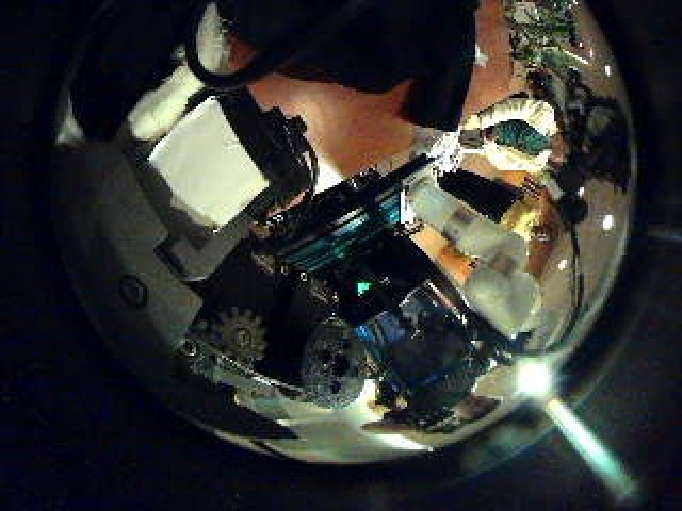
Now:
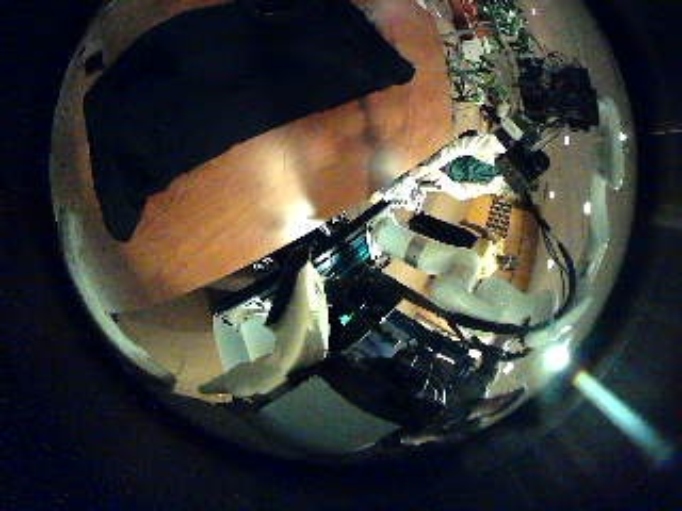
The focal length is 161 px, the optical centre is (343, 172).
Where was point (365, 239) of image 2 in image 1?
[398, 200]
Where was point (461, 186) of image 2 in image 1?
[504, 154]
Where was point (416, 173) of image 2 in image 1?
[466, 125]
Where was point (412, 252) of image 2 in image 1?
[453, 225]
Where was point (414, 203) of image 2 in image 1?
[450, 164]
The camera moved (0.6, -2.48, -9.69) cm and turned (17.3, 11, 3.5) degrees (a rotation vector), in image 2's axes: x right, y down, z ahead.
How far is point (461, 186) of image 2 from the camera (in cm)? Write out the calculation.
In image 1: (504, 154)
Lens distortion: too large to triangulate
Depth by eye ≈ 99.4 cm
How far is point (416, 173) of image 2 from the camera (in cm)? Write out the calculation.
In image 1: (466, 125)
Lens distortion: too large to triangulate
Depth by eye ≈ 83.3 cm
